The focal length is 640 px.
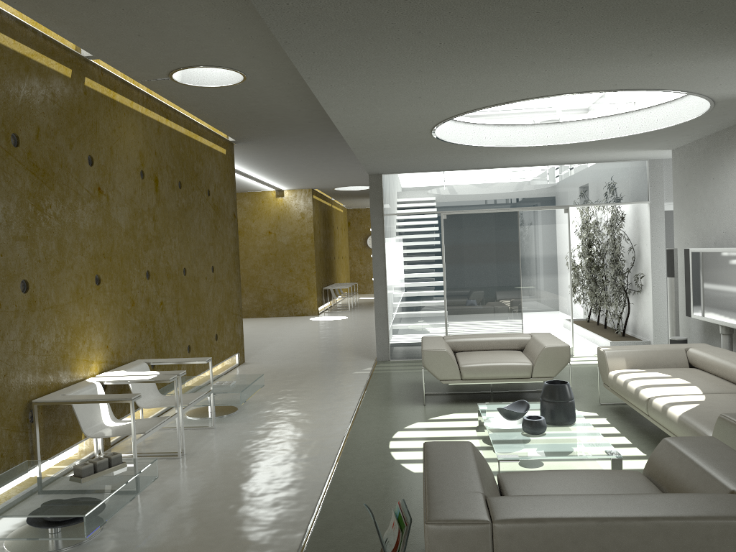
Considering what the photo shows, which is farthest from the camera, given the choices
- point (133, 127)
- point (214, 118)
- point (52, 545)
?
point (214, 118)

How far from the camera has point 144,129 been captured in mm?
6425

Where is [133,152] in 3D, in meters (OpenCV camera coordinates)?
(-2.27, -1.20, 6.16)

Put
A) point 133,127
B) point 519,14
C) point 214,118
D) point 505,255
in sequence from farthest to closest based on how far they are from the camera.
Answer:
point 505,255 → point 214,118 → point 133,127 → point 519,14

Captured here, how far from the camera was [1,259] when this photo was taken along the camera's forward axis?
416 centimetres

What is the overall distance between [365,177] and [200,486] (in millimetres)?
10800

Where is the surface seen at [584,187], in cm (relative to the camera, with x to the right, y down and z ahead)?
(304, -123, 893)

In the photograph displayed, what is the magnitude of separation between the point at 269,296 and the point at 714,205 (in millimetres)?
11678

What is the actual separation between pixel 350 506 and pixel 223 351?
5051 mm

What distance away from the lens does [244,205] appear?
16607 mm

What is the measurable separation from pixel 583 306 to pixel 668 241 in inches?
115

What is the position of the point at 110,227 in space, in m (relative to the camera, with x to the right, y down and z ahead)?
(-2.28, -0.43, 5.64)

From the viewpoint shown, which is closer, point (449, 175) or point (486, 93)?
point (486, 93)

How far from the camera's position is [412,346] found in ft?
30.3

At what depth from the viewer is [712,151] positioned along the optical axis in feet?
22.7

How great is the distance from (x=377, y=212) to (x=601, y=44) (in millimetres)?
5709

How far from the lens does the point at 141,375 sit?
5.18m

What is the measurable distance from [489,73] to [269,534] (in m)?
3.13

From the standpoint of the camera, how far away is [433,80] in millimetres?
4225

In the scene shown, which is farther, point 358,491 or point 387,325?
point 387,325

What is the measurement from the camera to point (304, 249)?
1651cm

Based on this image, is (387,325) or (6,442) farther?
(387,325)

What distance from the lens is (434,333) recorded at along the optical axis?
9187mm
